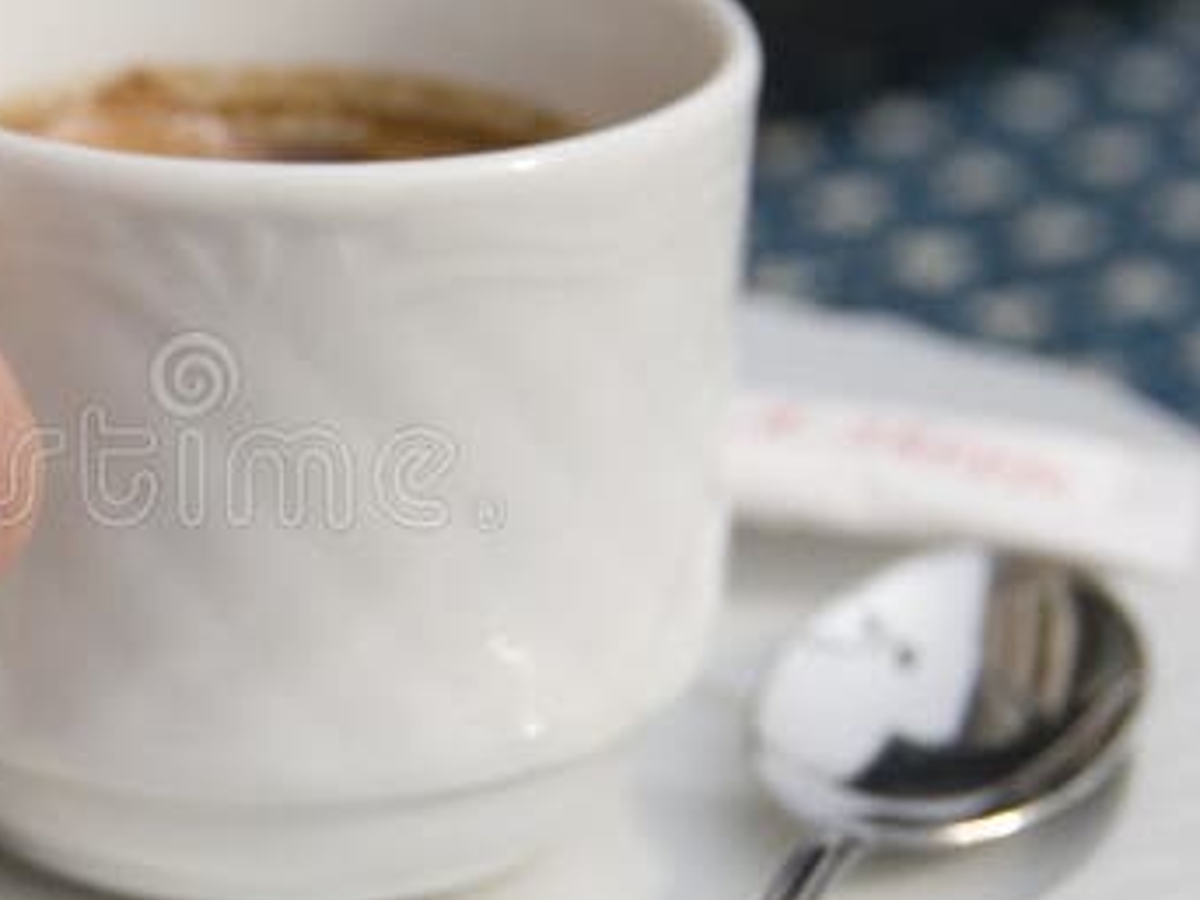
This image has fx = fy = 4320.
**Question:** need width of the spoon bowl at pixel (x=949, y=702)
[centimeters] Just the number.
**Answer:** 2.8

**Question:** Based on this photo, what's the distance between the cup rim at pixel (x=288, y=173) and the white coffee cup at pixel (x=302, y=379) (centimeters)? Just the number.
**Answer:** 1.4

